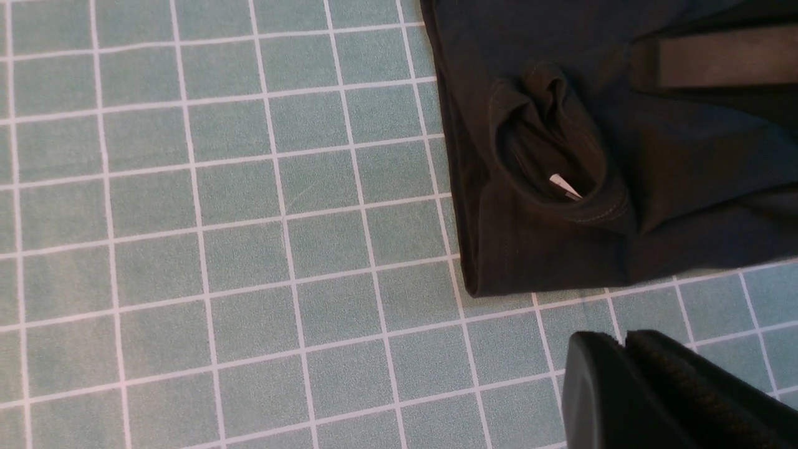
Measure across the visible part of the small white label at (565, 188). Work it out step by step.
Physical size ≈ 2.2 cm
Opposite edges: (551, 175), (578, 200)
Size in pixels = √((578 − 551)² + (200 − 175)²) = 37 px
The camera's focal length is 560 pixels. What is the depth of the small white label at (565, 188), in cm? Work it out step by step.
Depth = focal length × physical size / size in pixels = 560 × 2.2 / 37 = 33.3 cm
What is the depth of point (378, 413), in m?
0.321
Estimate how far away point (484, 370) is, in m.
0.335
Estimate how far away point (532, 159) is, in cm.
35.9
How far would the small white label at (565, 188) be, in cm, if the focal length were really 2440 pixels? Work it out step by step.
Depth = focal length × physical size / size in pixels = 2440 × 2.2 / 37 = 145.1 cm
